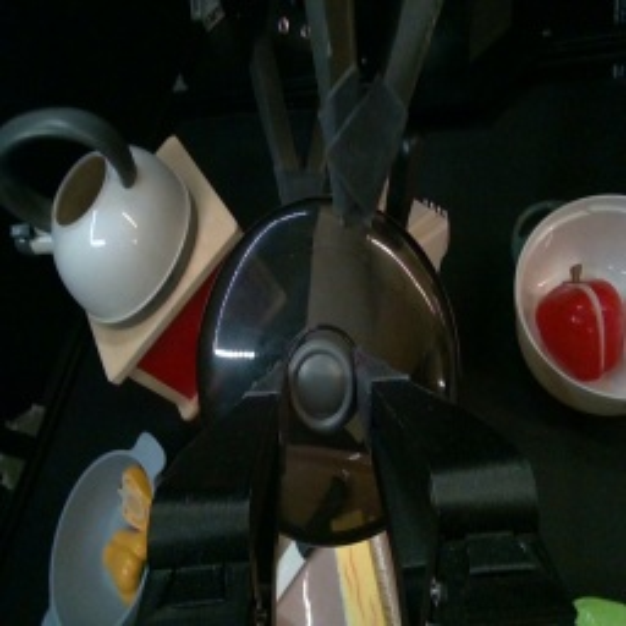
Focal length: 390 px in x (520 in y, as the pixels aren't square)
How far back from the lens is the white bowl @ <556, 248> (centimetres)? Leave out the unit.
30.6
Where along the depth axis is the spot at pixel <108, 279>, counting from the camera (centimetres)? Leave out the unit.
29.2
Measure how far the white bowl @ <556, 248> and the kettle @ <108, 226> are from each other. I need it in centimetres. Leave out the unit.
34.9
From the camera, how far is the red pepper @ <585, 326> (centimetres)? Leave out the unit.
27.0
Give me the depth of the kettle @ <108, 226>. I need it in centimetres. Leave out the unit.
28.4
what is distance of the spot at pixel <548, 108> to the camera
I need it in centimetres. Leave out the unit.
38.5
